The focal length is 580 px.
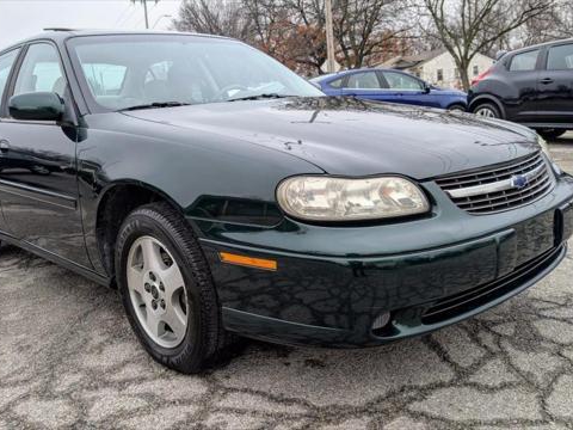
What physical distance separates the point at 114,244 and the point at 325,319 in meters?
1.19

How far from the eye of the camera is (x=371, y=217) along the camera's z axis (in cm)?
186

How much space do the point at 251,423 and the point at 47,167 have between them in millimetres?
1642

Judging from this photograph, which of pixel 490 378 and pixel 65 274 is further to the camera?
pixel 65 274

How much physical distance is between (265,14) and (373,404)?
39215mm

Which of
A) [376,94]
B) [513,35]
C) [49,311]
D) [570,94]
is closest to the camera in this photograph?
[49,311]

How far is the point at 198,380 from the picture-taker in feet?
7.50

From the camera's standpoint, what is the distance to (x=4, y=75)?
3.67 meters

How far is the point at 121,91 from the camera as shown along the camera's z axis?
9.27ft

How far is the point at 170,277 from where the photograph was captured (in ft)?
7.44

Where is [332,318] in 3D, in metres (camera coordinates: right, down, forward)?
(0.15, 0.33, 1.86)

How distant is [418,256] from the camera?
1.83 metres

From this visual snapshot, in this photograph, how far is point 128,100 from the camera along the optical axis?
2774 mm

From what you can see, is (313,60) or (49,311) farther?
(313,60)

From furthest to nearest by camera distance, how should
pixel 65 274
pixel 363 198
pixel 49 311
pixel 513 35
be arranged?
pixel 513 35
pixel 65 274
pixel 49 311
pixel 363 198

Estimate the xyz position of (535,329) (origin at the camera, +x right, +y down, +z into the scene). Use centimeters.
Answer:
(111, 51, 261)

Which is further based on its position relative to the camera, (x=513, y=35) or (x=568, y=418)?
(x=513, y=35)

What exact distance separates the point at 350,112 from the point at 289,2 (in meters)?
35.5

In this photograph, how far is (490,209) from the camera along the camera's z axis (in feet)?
6.82

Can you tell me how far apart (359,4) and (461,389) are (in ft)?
113

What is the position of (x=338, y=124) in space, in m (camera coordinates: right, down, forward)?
(0.21, -0.37, 2.38)

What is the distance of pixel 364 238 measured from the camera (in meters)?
1.82

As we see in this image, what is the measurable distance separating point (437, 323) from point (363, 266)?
0.41 metres
